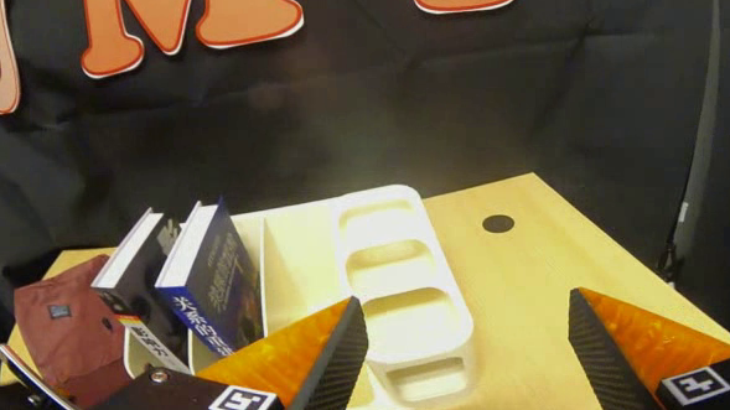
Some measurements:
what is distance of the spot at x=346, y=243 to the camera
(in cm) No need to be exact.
43 centimetres, roughly.
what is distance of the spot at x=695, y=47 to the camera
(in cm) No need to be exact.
56 centimetres.
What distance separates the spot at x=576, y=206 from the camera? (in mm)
811 millimetres, roughly.
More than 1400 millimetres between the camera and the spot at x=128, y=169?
no
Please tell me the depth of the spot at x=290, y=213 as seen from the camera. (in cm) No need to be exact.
Depth: 48 centimetres.
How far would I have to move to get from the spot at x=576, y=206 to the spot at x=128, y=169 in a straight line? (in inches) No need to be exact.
That's roughly 37 inches.
